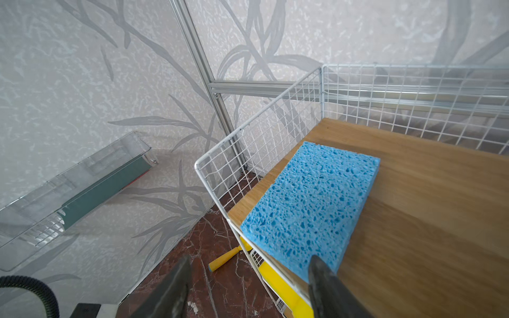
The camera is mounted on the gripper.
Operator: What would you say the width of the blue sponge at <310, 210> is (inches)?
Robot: 3.0 in or so.
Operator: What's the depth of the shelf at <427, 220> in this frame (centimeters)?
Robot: Estimated at 13.5 cm.
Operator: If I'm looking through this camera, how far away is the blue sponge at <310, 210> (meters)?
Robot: 0.148 m or so.
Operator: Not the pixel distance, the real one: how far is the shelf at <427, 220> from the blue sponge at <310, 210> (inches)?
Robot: Approximately 3.3 in.
